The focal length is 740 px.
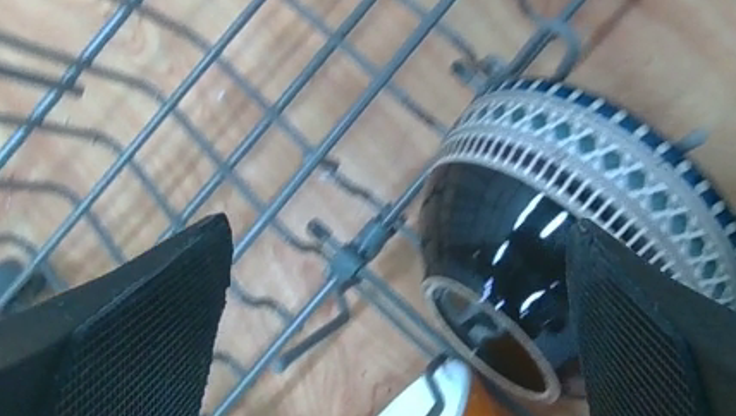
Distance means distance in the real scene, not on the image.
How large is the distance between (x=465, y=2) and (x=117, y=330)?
265mm

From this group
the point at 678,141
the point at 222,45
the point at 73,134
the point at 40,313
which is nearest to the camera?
the point at 40,313

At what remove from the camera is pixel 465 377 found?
245mm

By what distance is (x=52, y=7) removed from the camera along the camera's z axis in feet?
1.235

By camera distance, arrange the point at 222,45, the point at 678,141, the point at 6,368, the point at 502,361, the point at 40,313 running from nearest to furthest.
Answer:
the point at 6,368 < the point at 40,313 < the point at 502,361 < the point at 678,141 < the point at 222,45

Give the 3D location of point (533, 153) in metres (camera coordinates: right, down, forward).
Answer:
(0.047, -0.015, 0.204)

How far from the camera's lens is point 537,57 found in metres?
0.320

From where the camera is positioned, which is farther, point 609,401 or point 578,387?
point 578,387

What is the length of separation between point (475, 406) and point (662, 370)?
0.496 feet

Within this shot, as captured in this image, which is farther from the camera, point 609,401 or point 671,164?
point 671,164

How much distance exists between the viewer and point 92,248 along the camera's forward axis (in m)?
0.365

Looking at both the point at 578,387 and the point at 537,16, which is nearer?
the point at 578,387

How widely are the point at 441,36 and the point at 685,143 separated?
0.116 meters

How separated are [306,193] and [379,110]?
0.164 feet

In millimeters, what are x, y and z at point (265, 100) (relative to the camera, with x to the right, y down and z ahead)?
(-47, -51, 346)

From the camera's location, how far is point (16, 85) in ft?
1.246

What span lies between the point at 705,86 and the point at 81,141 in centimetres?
29.1

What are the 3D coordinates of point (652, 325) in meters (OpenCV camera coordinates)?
(0.036, 0.015, 0.091)

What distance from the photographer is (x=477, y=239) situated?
0.212 meters

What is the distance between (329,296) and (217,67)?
120 mm

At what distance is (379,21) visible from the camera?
0.337m

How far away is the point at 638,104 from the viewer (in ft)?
1.013

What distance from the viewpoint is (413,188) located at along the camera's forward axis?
1.030 ft
